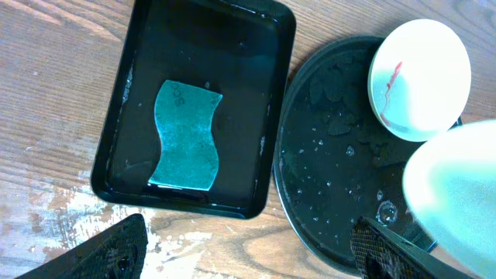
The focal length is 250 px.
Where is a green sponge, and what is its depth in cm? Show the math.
Pixel: (187, 170)
Edge pixels: (182, 188), (190, 85)
Size in the image = sqrt((190 - 182)**2 + (188 - 85)**2) = 103 px
Actual size ~ 12.3 cm
Depth = focal length * actual size / size in the image = 250 * 12.3 / 103 = 29.9 cm
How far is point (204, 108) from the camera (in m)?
0.307
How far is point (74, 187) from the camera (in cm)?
27.3
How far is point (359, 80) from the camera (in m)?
0.390
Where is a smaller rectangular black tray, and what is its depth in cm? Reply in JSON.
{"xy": [211, 43], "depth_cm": 32.4}
